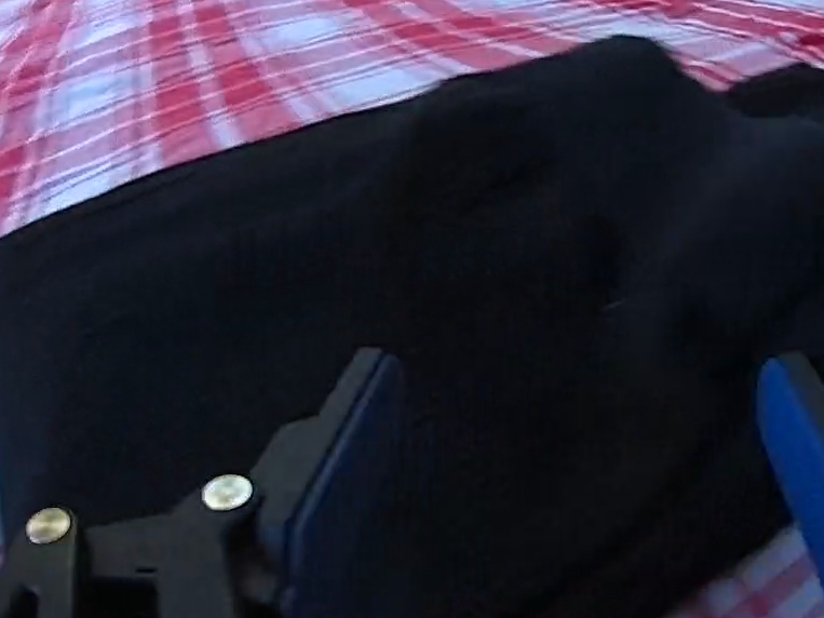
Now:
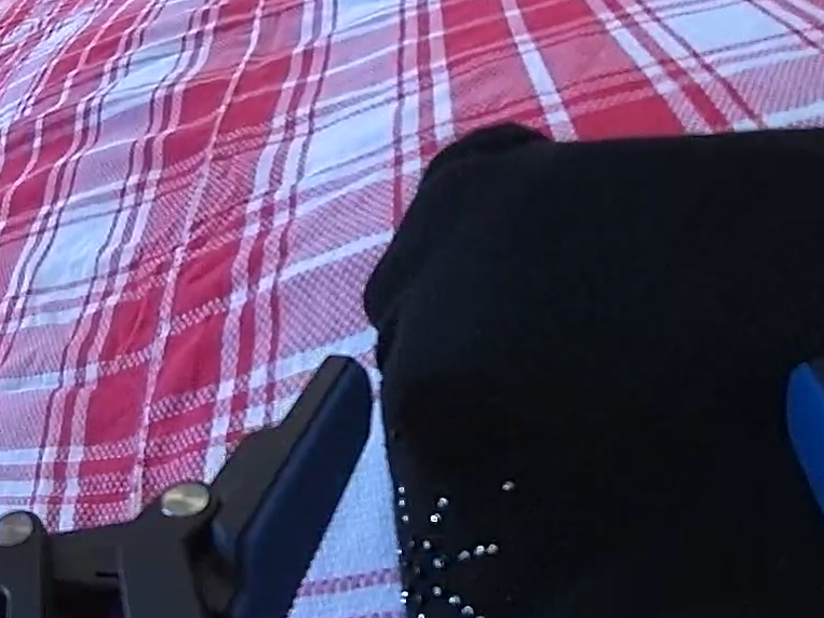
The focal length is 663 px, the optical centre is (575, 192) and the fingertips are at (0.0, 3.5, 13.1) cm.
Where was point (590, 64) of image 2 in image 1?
[264, 123]
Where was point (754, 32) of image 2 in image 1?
[403, 86]
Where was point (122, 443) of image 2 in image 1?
out of view
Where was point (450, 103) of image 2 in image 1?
[155, 165]
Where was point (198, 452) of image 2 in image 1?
out of view
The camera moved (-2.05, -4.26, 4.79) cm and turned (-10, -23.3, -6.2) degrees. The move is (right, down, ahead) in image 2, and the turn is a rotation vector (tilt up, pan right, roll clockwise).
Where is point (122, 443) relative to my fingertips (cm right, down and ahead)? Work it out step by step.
Match in image 1: out of view, so can't triangulate
Depth by eye ≈ 17.2 cm
Right of the camera ≈ -15.2 cm
Down from the camera ≈ 8.4 cm
From the fingertips = (right, down, depth) - fingertips = (-15.2, 8.4, 17.2) - (0.0, 3.5, 13.1) = (-15.2, 4.9, 4.1) cm
Is that point where the fingertips would close? no
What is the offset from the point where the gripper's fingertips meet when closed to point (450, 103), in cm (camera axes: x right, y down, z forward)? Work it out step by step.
Match in image 1: (155, 165)
Lens distortion: too large to triangulate
Depth by eye ≈ 26.3 cm
Right of the camera = (x - centre x) · depth / focal length = (450 - 575) · 26.3 / 663 = -5.0 cm
Down from the camera = (y - centre y) · depth / focal length = (103 - 192) · 26.3 / 663 = -3.5 cm
From the fingertips = (right, down, depth) - fingertips = (-5.0, -3.5, 26.3) - (0.0, 3.5, 13.1) = (-5.0, -7.0, 13.2) cm
Is that point where the fingertips would close? no
